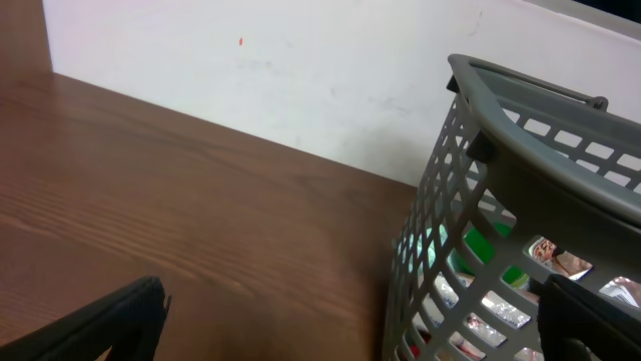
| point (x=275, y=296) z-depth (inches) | 14.5 |
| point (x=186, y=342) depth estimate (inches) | 11.8 |
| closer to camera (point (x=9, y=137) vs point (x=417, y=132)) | point (x=9, y=137) |
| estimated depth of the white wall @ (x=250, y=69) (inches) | 22.8 |
